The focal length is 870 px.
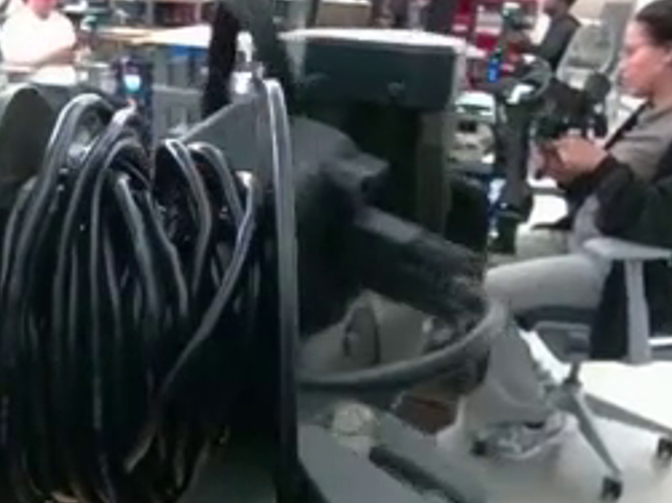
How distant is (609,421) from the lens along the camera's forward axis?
320.6 cm

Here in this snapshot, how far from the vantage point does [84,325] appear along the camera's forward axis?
0.107 metres

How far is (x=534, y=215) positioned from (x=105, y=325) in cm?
288.4

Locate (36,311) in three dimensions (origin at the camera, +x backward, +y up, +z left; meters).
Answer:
(-0.107, -0.008, 0.038)

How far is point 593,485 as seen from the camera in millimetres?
2762

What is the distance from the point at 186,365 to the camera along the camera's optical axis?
0.351 feet

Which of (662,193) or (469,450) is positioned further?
(469,450)

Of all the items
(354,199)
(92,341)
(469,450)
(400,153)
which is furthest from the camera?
(469,450)

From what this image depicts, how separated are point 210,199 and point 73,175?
1.8 centimetres

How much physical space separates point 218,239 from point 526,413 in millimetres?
2838

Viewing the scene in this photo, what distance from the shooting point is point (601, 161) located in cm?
255.1

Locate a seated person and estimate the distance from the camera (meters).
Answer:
[617,177], 2.501 meters

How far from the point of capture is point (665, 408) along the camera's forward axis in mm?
3346

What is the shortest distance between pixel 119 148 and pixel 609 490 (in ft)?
9.371

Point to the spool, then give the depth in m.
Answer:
[121,335], 0.108 m

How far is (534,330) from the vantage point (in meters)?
2.800

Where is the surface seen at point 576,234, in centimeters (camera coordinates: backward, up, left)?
(-266.5, 4.4, -68.1)

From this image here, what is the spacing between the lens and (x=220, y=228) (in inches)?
4.55

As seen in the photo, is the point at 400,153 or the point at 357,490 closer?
the point at 357,490
